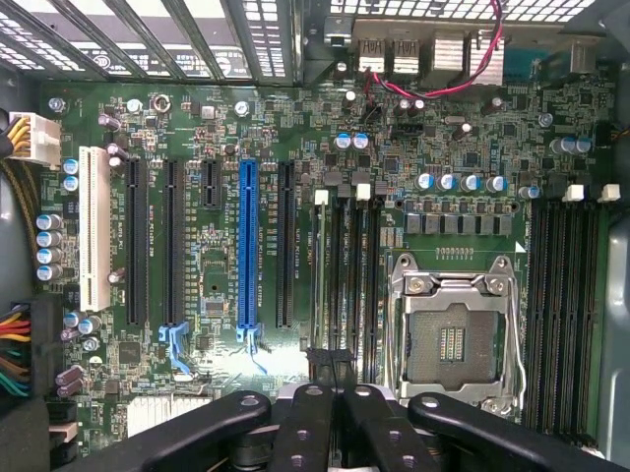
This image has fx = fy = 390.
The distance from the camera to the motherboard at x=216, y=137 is 21.3 centimeters.
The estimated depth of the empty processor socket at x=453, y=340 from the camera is 22.1 centimeters.
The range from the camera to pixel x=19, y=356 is 19.1 centimeters.
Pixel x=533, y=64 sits 21.0 centimeters from the camera.
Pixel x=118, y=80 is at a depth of 20.9 centimeters.
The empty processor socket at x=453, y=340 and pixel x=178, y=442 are 17.7 centimeters apart.
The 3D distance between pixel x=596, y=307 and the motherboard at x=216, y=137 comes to 23.8 centimeters.
